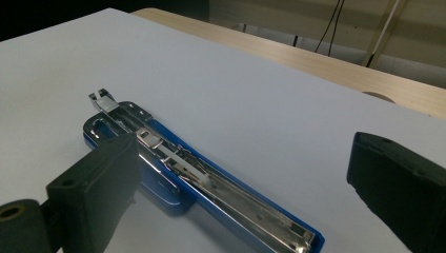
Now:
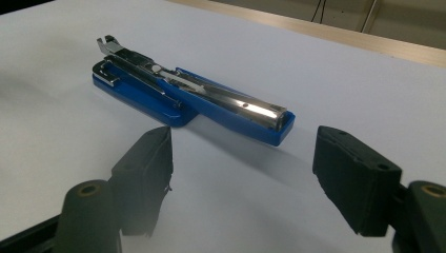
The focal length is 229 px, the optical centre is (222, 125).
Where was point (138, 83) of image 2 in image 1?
hidden
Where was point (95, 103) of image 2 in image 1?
hidden
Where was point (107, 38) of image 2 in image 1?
[102, 91]
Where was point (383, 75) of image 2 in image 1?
[420, 143]
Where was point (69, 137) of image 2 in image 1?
hidden
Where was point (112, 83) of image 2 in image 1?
hidden
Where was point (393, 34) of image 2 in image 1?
[409, 51]
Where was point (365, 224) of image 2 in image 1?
on the gripper
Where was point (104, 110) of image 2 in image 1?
hidden
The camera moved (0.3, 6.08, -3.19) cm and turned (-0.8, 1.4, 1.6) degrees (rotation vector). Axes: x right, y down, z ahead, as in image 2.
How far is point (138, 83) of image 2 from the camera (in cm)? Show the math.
Match in image 1: hidden, so can't triangulate
Depth by eye ≈ 21.4 cm
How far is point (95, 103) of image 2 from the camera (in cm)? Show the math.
Match in image 1: hidden, so can't triangulate
Depth by eye ≈ 22.1 cm
